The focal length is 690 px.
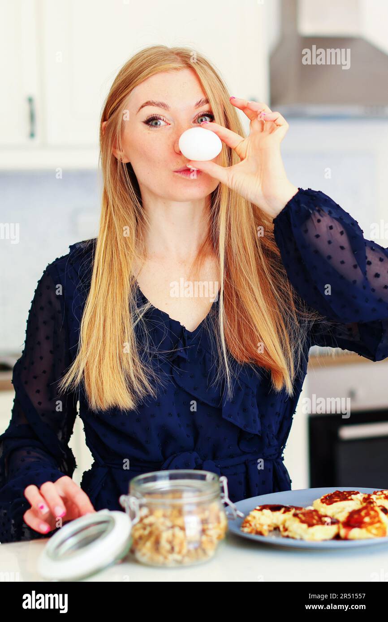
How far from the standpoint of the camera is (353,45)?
2754 mm

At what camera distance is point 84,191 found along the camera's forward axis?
9.15ft

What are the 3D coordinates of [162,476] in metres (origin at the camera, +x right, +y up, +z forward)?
(-0.03, -0.17, 0.73)

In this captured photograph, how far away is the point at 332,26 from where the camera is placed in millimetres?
2744

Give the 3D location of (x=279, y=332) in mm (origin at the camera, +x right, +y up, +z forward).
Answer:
(148, -37, 1201)

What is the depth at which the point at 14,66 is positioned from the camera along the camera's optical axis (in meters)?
2.36

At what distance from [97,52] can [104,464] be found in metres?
1.70

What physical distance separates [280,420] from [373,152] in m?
2.21

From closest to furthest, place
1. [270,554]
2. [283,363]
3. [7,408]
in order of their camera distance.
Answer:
[270,554], [283,363], [7,408]

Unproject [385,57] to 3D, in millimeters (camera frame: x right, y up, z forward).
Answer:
(762, 1010, 2748)

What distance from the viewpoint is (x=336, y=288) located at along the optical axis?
38.5 inches

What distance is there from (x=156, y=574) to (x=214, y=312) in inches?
23.4

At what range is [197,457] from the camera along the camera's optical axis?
1098 millimetres

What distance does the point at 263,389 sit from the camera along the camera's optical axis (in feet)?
3.87

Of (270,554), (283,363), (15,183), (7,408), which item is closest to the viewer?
(270,554)

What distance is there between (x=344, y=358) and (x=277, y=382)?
1.46 metres

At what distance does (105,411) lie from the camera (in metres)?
1.14

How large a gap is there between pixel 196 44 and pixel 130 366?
5.47 feet

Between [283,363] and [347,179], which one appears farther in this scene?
[347,179]

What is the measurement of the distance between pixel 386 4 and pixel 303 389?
1.82 metres

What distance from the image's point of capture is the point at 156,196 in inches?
49.9

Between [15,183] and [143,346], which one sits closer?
[143,346]

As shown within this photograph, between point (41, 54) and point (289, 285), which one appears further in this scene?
point (41, 54)
